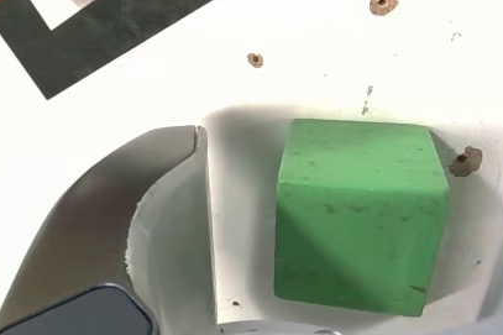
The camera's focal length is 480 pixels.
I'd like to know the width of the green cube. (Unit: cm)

4

